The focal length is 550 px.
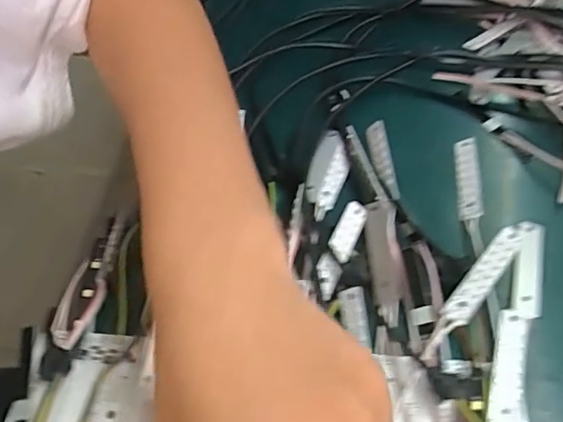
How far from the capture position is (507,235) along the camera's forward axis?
0.917ft

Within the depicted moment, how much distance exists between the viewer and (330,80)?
1.182ft

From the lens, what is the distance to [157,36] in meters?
0.286

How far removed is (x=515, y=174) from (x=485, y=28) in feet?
0.447

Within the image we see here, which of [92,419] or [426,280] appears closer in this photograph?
[92,419]

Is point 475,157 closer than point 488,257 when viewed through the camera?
No

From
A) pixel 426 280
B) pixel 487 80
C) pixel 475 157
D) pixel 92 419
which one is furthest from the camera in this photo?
pixel 487 80

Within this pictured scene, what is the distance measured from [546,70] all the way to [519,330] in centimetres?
18.4

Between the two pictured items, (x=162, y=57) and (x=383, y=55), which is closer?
(x=162, y=57)

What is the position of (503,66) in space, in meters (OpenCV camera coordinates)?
(0.156, -0.102, 0.371)

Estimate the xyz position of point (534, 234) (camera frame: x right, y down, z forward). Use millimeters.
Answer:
(141, 13, 299)

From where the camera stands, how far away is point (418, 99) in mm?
367

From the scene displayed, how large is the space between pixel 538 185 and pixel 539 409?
0.132 meters

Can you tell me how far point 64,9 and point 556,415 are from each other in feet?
0.971

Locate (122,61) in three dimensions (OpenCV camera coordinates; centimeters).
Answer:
(-7.8, -7.5, 27.7)

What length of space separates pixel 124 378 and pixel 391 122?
21.6 cm

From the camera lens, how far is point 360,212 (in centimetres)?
30.5

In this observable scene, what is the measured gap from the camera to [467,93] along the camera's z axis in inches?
14.46

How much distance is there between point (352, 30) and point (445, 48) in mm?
69

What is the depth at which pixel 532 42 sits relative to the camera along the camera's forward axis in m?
0.381

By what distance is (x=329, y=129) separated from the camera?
343mm

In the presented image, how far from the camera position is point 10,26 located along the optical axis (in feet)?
0.805

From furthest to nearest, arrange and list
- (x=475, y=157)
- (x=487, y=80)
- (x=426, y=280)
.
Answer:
1. (x=487, y=80)
2. (x=475, y=157)
3. (x=426, y=280)
